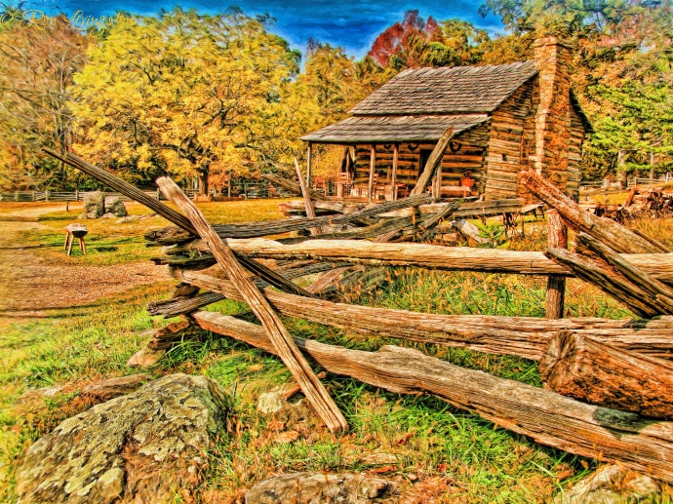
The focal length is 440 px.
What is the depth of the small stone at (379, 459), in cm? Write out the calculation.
Endpoints: (359, 459), (398, 459)
True size ≈ 23.2 cm
Size in the image = 398 − 359 = 39 px
Depth = focal length × true size ÷ size in the image = 440 × 23.2 ÷ 39 = 261.7 cm
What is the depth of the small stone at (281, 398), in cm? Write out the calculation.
Endpoints: (256, 408), (299, 389)
True size ≈ 34.8 cm
Size in the image = √((299 − 256)² + (408 − 389)²) = 47 px
Depth = focal length × true size ÷ size in the image = 440 × 34.8 ÷ 47 = 325.8 cm
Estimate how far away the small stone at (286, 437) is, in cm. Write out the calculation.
Endpoints: (274, 439), (299, 434)
True size ≈ 16.8 cm
Size in the image = √((299 − 274)² + (439 − 434)²) = 25 px
Depth = focal length × true size ÷ size in the image = 440 × 16.8 ÷ 25 = 295.7 cm
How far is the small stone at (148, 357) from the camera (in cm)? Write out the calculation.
Endpoints: (126, 364), (164, 352)
True size ≈ 38.0 cm
Size in the image = √((164 − 126)² + (364 − 352)²) = 40 px
Depth = focal length × true size ÷ size in the image = 440 × 38.0 ÷ 40 = 418.0 cm
